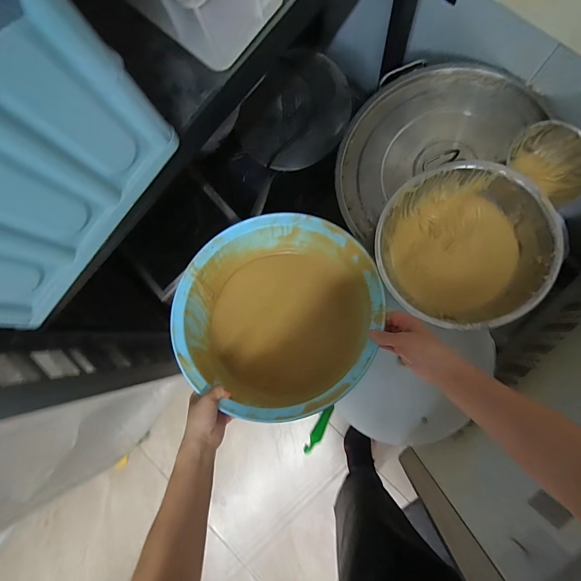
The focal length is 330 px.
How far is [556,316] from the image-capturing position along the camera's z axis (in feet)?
2.773

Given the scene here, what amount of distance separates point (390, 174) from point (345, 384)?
0.520m

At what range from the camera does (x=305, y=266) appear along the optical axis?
2.229 feet

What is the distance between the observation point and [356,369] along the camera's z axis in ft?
1.639

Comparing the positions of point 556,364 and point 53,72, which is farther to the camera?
point 556,364

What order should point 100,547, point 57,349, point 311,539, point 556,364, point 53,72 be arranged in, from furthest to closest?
point 100,547, point 311,539, point 556,364, point 57,349, point 53,72

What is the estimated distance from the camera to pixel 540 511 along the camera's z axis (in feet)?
1.472

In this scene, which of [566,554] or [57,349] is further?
[57,349]

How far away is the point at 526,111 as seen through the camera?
2.685 ft

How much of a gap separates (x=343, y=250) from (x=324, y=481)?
3.140 feet

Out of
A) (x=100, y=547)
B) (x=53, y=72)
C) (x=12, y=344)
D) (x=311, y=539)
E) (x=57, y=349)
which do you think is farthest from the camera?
(x=100, y=547)

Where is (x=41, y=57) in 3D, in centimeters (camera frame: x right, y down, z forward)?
(-21.4, -19.8, 29.7)

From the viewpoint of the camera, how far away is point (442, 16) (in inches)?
31.92

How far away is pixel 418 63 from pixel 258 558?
1.669 m

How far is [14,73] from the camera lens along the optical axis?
0.288 metres

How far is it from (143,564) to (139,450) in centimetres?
105.9

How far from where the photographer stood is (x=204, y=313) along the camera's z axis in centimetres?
65.7

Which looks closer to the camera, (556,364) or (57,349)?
(57,349)

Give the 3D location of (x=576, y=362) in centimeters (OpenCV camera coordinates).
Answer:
(55.2, 14.5, 66.0)

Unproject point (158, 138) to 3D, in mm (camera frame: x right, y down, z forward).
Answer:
(-175, -196, 452)

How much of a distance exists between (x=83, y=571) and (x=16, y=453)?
3.749 feet

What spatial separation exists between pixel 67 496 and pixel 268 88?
1703 mm

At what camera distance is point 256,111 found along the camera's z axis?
38.38 inches
